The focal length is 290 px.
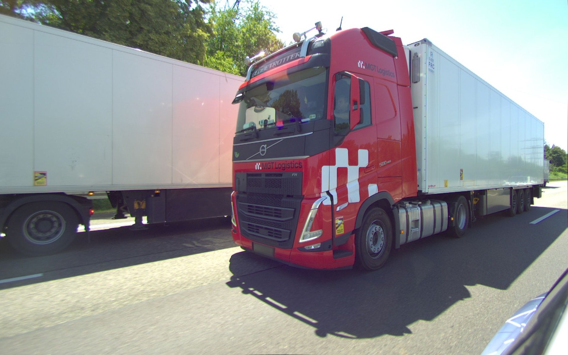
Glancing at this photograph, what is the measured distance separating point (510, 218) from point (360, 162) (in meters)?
8.34

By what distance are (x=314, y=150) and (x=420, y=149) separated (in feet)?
8.01

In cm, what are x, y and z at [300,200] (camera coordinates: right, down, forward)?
(32, 41, 468)

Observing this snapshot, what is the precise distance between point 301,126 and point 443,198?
13.0ft

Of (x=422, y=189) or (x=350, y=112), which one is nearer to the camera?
(x=350, y=112)

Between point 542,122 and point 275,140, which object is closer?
point 275,140

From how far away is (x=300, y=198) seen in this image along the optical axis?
4708mm

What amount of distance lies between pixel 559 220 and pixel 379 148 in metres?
8.88

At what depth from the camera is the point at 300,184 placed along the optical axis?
4697 mm

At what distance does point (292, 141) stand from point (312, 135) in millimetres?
461

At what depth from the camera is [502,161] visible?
29.7 ft

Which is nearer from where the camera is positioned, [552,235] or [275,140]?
[275,140]

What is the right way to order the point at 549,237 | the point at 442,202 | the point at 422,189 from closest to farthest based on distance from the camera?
the point at 422,189, the point at 442,202, the point at 549,237

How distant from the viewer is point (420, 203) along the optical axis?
5.82 metres

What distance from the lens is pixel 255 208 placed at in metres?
5.75

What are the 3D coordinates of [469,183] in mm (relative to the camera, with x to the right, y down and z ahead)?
(4636, 225, 7184)

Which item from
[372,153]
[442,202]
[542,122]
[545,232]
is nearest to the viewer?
[372,153]

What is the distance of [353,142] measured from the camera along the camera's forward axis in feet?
14.0

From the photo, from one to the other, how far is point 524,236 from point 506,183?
2982 mm

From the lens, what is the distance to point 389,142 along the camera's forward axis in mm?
4858

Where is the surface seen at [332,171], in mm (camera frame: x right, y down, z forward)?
(750, -33, 4229)

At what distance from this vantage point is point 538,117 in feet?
42.2

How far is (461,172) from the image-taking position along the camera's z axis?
683 centimetres
